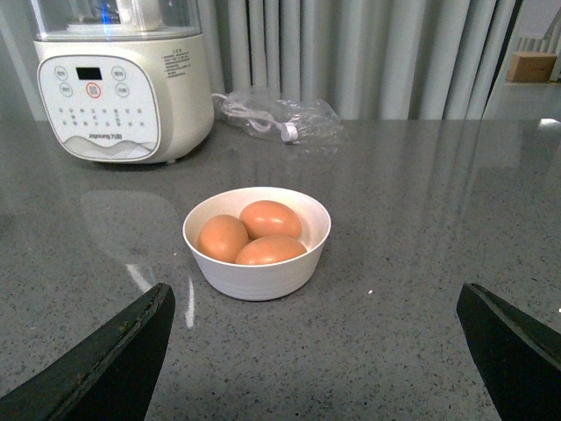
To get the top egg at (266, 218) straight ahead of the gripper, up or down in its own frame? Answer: down
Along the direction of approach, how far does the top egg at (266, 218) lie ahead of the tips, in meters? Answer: 0.181 meters
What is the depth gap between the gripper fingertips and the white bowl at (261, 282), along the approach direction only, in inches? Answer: 4.5 inches
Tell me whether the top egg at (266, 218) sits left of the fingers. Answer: yes
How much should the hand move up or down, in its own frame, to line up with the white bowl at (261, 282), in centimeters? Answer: down by 9.6 centimeters
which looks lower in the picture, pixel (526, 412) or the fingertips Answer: pixel (526, 412)
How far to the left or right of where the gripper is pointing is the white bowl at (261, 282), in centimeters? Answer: left by 2.2 centimeters
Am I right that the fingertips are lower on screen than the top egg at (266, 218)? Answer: yes
